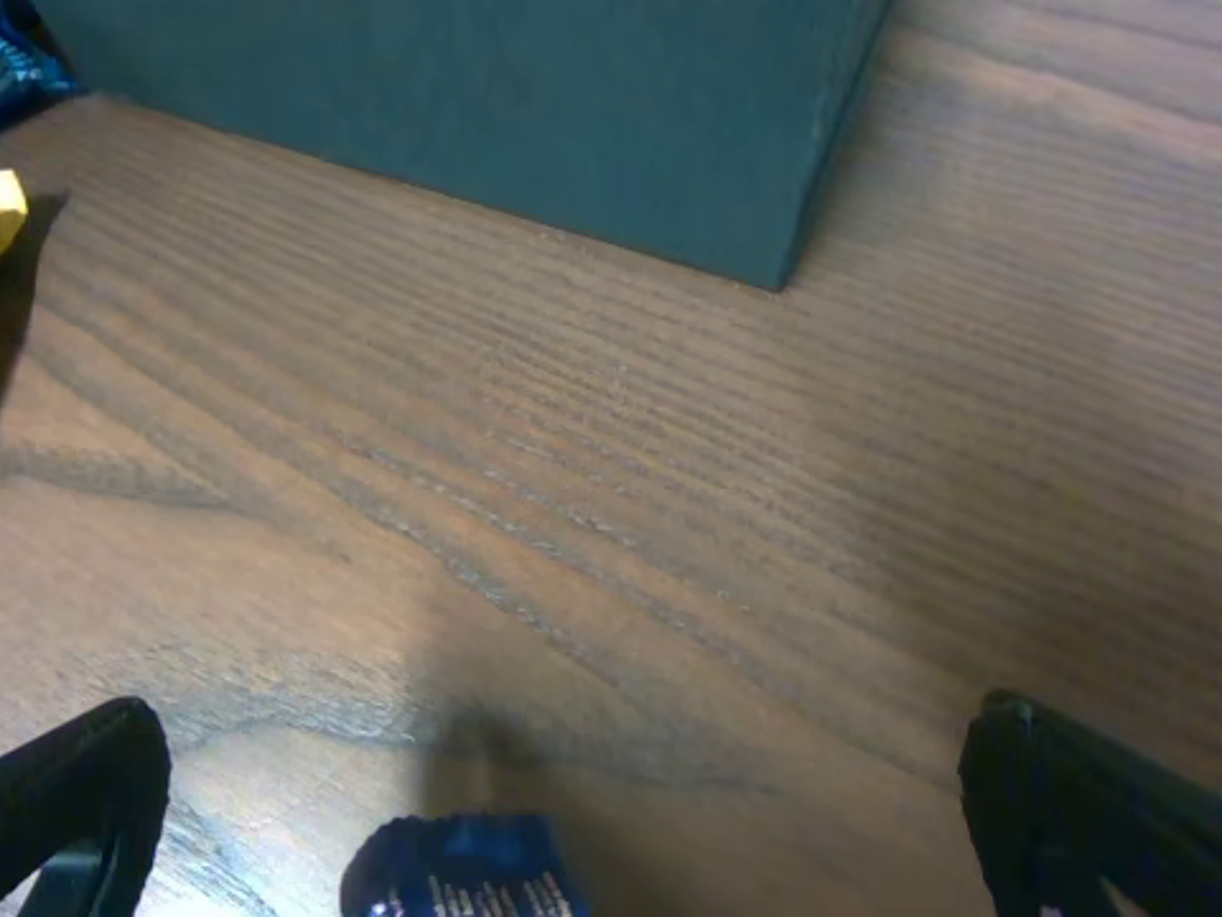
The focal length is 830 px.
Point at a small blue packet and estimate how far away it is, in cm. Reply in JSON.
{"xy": [467, 864], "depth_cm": 11.8}
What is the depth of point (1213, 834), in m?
0.065
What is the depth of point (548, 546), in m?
0.162
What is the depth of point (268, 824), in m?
0.141
